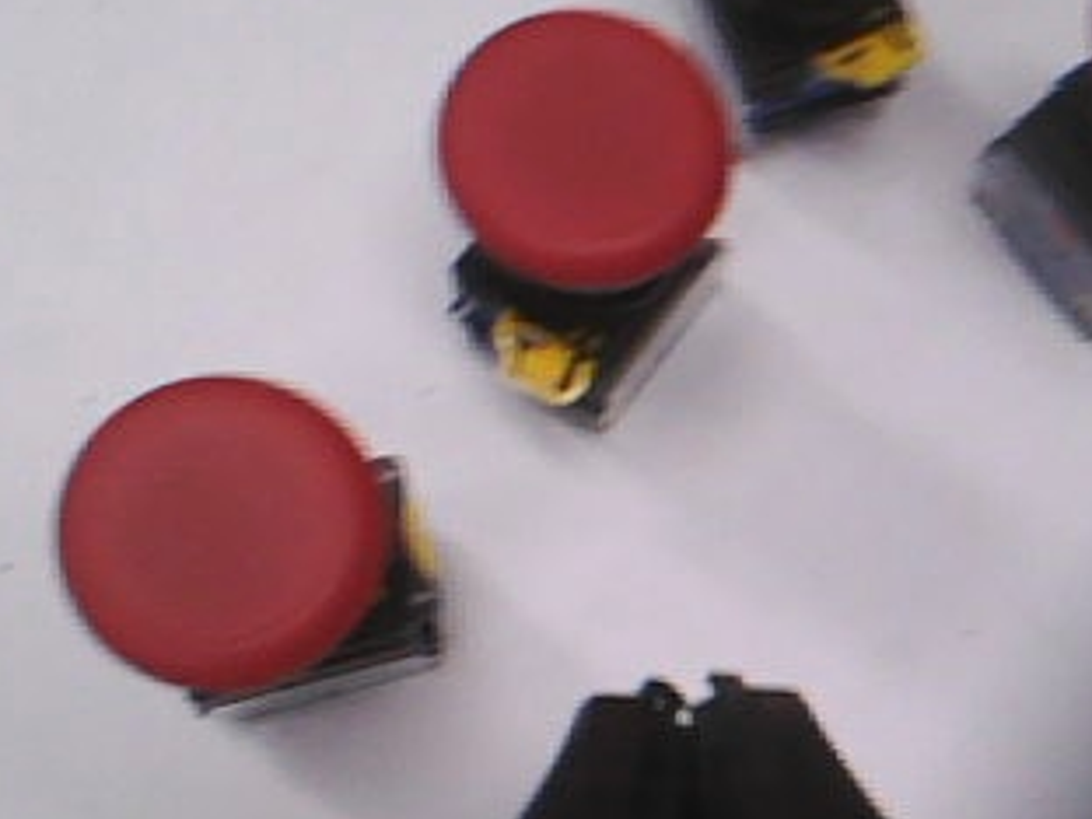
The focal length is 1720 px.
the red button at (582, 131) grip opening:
37 mm
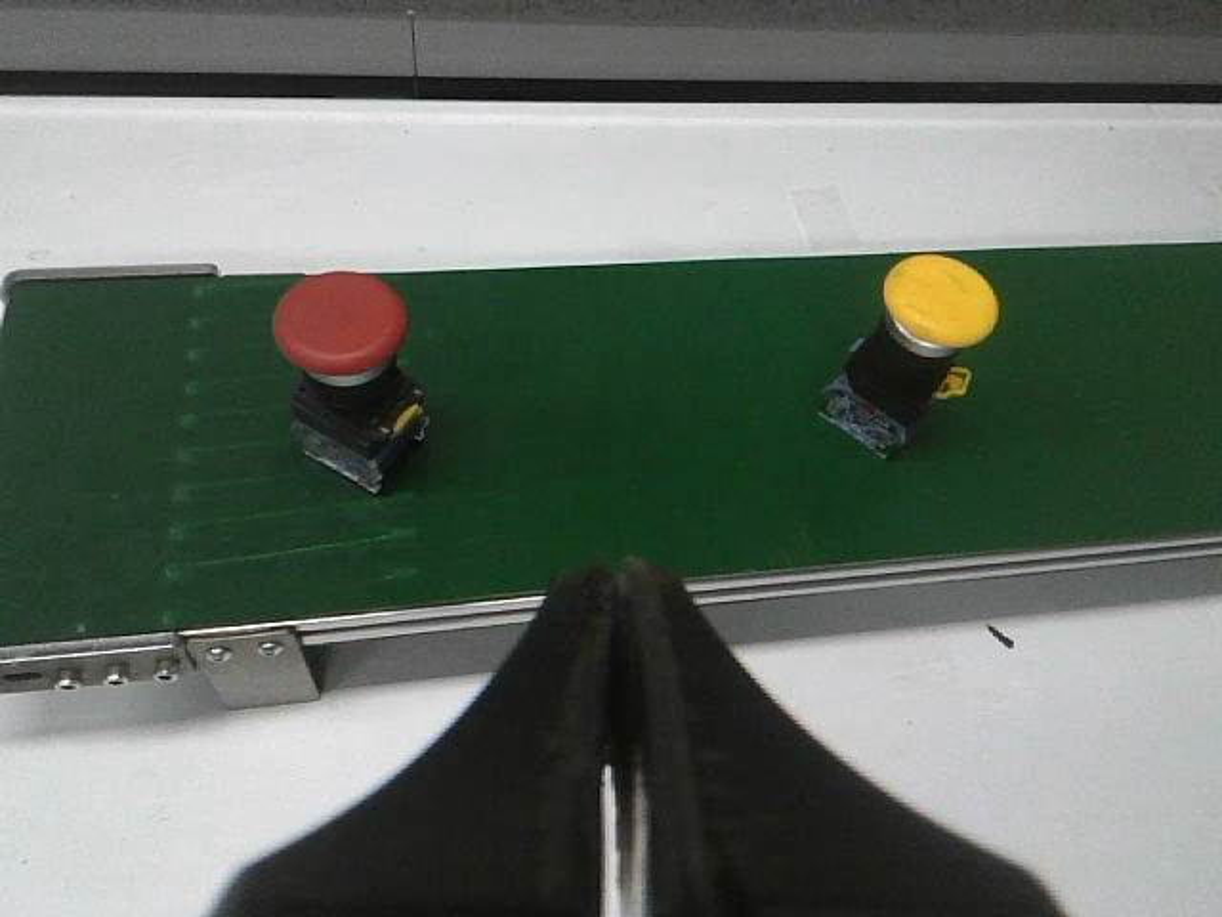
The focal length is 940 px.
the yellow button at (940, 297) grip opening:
38 mm
